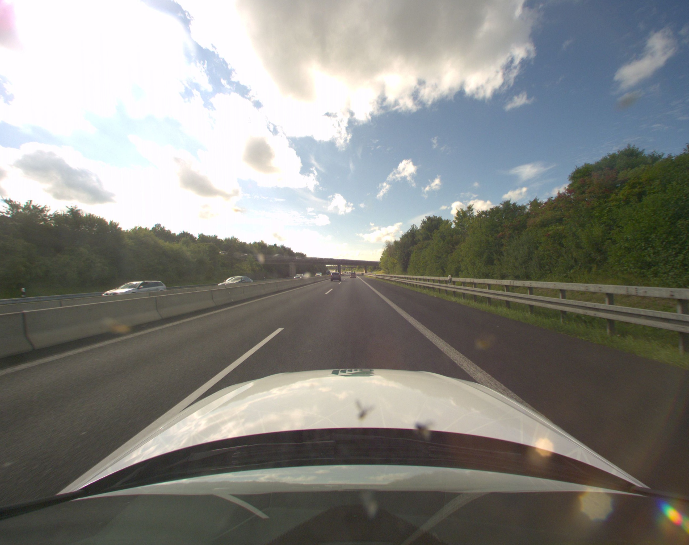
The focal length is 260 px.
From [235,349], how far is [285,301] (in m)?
9.23

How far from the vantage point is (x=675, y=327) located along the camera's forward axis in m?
4.46

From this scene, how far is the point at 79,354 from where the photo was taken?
510 centimetres

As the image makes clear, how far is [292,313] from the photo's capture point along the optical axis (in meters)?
9.88

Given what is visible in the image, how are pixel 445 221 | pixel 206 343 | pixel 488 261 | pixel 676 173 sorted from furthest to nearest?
pixel 445 221 > pixel 488 261 > pixel 676 173 > pixel 206 343

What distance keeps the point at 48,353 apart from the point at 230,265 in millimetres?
62744

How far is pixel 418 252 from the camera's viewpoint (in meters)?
38.3

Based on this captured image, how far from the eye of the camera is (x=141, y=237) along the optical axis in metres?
38.5

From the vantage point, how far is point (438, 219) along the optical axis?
40.9 m

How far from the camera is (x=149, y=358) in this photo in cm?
485

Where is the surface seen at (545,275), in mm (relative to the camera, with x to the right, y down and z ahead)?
(9281, 214, 12215)

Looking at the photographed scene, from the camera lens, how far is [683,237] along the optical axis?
7.20 m

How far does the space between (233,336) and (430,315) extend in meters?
6.27

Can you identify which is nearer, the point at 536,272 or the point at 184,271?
the point at 536,272

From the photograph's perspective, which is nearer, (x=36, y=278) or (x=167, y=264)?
(x=36, y=278)

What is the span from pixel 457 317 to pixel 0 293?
32323 millimetres

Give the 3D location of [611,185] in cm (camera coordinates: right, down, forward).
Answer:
(1063, -342, 1044)

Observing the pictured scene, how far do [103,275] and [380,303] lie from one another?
3309 cm

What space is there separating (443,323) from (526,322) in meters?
2.52

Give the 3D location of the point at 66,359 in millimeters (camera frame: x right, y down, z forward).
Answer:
(-5349, 1651, 4877)

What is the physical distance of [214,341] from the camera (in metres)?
6.08

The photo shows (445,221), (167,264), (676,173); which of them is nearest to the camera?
(676,173)
